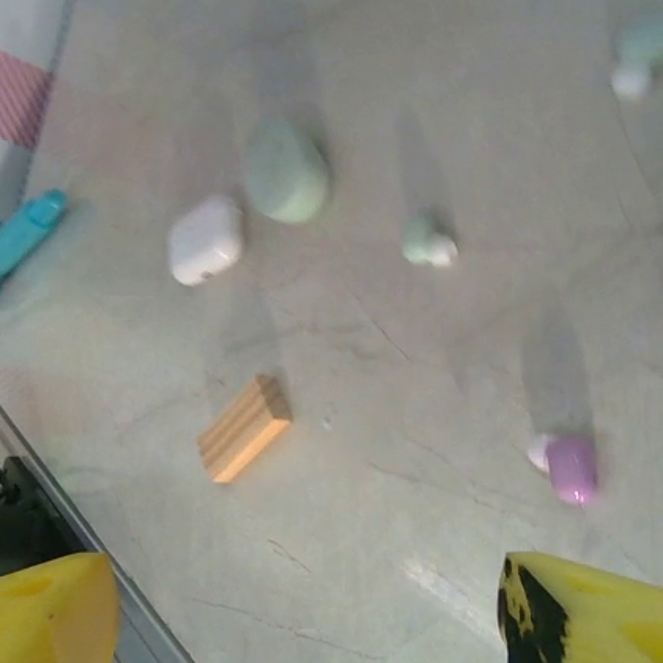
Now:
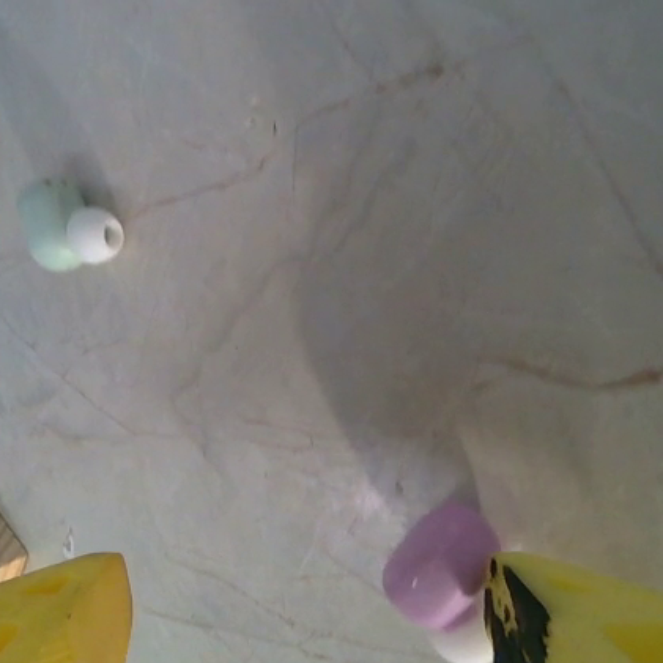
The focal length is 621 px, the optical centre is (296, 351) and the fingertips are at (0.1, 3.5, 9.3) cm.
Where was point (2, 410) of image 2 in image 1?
[315, 330]
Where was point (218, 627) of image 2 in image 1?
[421, 481]
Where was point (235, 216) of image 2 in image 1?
[527, 264]
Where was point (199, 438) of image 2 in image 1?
[456, 372]
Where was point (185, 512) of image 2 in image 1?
[427, 410]
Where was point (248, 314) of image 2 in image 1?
[515, 312]
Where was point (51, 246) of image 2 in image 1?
[416, 248]
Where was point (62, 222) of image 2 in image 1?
[425, 238]
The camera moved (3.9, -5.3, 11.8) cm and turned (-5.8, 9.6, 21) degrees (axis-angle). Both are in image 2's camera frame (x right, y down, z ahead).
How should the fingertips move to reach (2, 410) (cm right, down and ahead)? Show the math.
Same point in image 1: (315, 330)
Lens distortion: small
Without the rotation = (315, 330) rotated by (5.8, -9.6, -21) degrees = (192, 281)
Shift in x = 192 - 2 = 190 px
Pixels from centre = 192 - 296 = -104 px
Depth = (focal length · move right - pixels from centre · move ahead) / shift = (621 · 3.9 - (-104) · 11.8) / 190 = (2421.9 - (-1227.2)) / 190 = 3649.1 / 190 = 19.2 cm
Right of the camera = (x - centre x) · depth / focal length = (2 - 296) · 19.2 / 621 = -9.1 cm
Down from the camera = (y - centre y) · depth / focal length = (410 - 351) · 19.2 / 621 = 1.8 cm
Offset = (right, down, depth) - fingertips = (-9.1, 1.8, 19.2) - (0.1, 3.5, 9.3) = (-9.2, -1.7, 9.9) cm
Would the fingertips close on that exact spot? no
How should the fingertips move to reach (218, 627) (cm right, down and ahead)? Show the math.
Same point in image 1: (421, 481)
Lens distortion: small
Without the rotation = (421, 481) rotated by (5.8, -9.6, -21) degrees = (342, 383)
Shift in y = 383 - 627 = -244 px
Pixels from centre = 383 - 351 = 32 px
Depth = (focal length · move down - pixels from centre · move ahead) / shift = (621 · (-5.3) - 32 · 11.8) / (-244) = (-3291.3 - 377.6) / (-244) = -3668.9 / (-244) = 15.0 cm
Right of the camera = (x - centre x) · depth / focal length = (218 - 296) · 15.0 / 621 = -1.9 cm
Down from the camera = (y - centre y) · depth / focal length = (627 - 351) · 15.0 / 621 = 6.7 cm
Offset = (right, down, depth) - fingertips = (-1.9, 6.7, 15.0) - (0.1, 3.5, 9.3) = (-2.0, 3.2, 5.7) cm
Would the fingertips close on that exact spot? no
